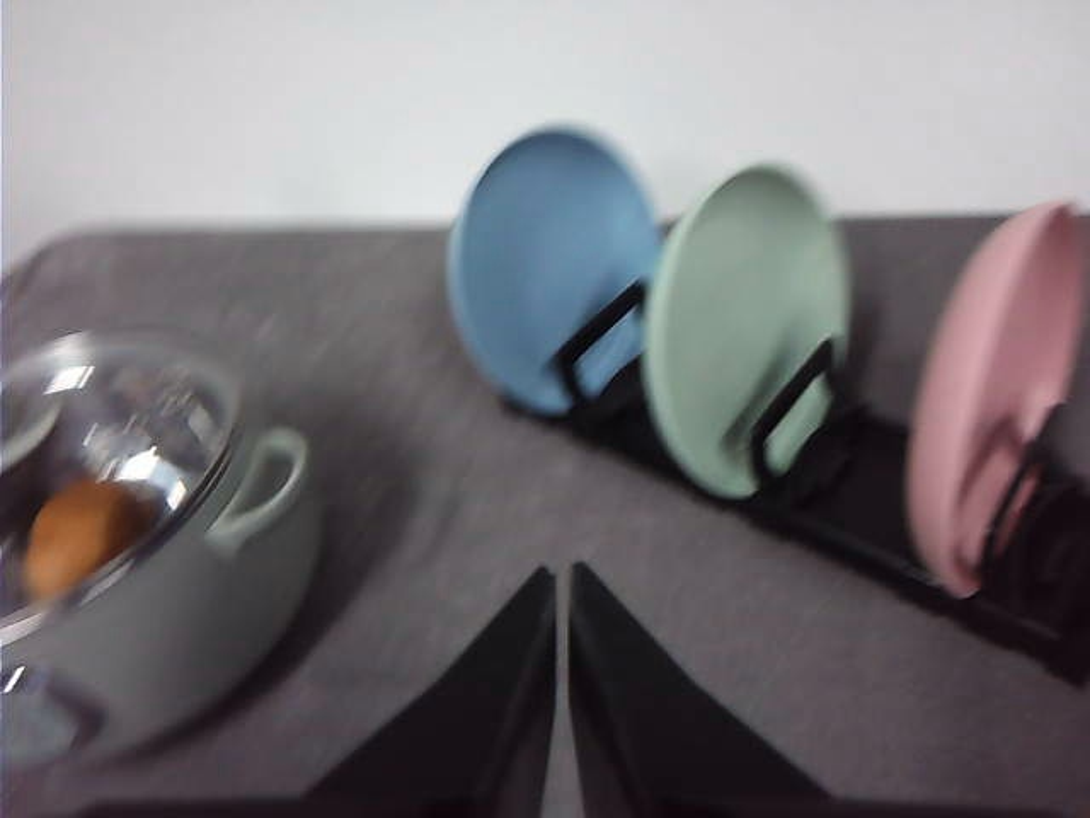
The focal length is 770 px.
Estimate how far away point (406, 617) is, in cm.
48.0
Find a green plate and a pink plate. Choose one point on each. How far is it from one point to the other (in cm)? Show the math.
Green plate: at (751, 282), depth ~ 48.2 cm
Pink plate: at (1005, 404), depth ~ 45.3 cm
Difference across the image ~ 16.0 cm
Depth difference = 48.2 - 45.3 = 2.9 cm
Straight-line distance = sqrt(difference across the image**2 + depth difference**2) = sqrt(16.0**2 + 2.9**2) = 16.3 cm
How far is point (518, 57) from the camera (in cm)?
71.2
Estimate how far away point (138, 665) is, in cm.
38.6
